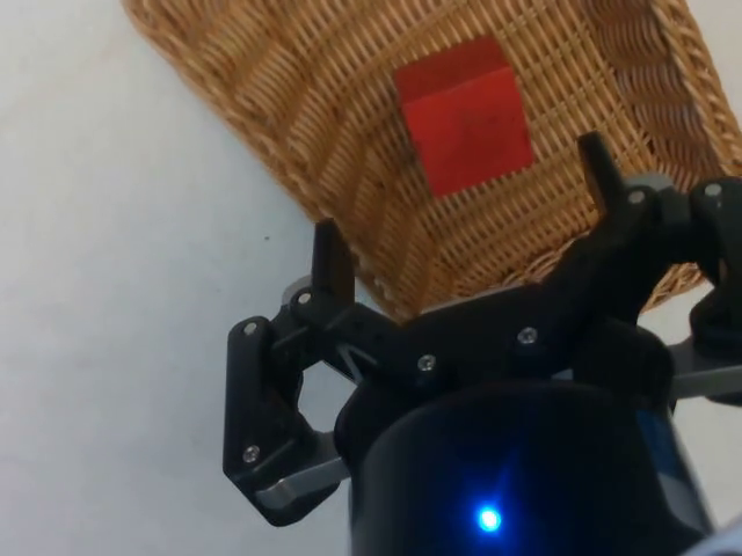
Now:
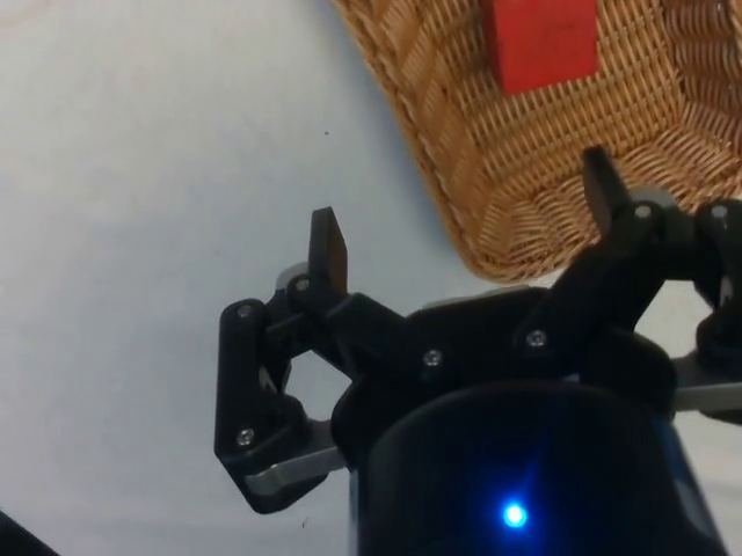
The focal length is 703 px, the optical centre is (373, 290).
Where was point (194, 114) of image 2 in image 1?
[124, 236]
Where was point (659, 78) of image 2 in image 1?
[621, 142]
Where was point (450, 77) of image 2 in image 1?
[385, 170]
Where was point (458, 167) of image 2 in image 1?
[407, 265]
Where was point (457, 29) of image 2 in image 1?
[383, 122]
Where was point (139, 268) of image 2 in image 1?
[100, 390]
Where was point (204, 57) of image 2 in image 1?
[123, 180]
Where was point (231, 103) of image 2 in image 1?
[160, 222]
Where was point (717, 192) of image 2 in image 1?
hidden
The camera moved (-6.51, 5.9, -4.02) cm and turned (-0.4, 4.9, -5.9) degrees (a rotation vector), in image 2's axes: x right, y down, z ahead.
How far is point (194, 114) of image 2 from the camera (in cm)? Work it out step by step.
In image 1: (124, 236)
Lens distortion: small
Without the rotation = (124, 236) rotated by (0.4, -4.9, 5.9) degrees = (61, 200)
Parallax in x = 61 - 194 = -133 px
Pixels from centre = 61 - 373 = -312 px
Depth = (focal length * move right - pixels from centre * move ahead) / parallax = (703 * (-6.51) - (-312) * (-4.02)) / (-133) = (-4576.53 - 1254.24) / (-133) = -5830.77 / (-133) = 43.8 cm
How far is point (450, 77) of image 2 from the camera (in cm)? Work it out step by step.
In image 1: (385, 170)
Lens distortion: small
Without the rotation = (385, 170) rotated by (0.4, -4.9, 5.9) degrees = (337, 164)
Parallax in x = 337 - 450 = -113 px
Pixels from centre = 337 - 373 = -36 px
Depth = (focal length * move right - pixels from centre * move ahead) / parallax = (703 * (-6.51) - (-36) * (-4.02)) / (-113) = (-4576.53 - 144.72) / (-113) = -4721.25 / (-113) = 41.8 cm
